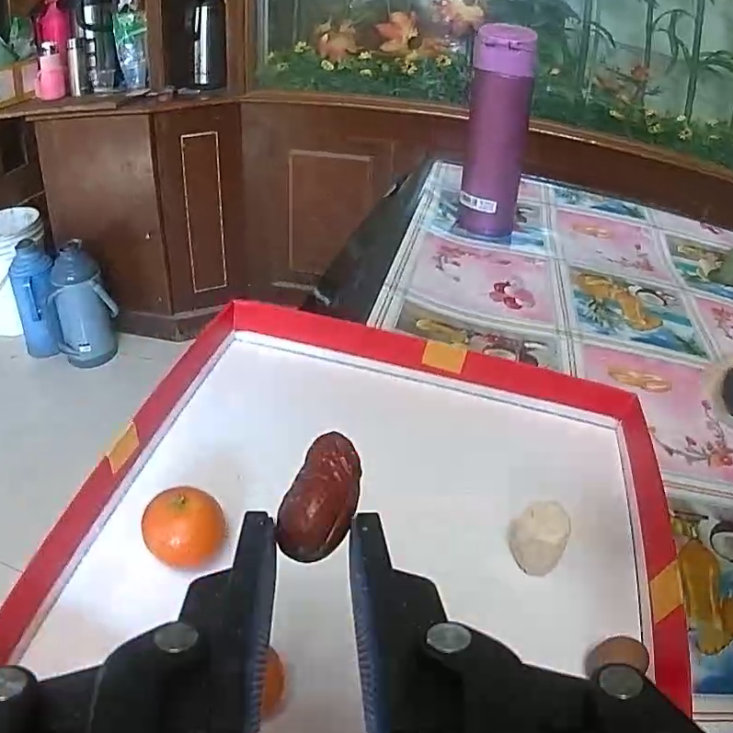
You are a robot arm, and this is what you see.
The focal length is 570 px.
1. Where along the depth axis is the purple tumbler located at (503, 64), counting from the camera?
17.7 in
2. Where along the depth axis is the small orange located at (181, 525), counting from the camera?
8.3 in
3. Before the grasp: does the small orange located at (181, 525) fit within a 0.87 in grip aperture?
no
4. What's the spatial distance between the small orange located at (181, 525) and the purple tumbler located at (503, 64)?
19.1 in
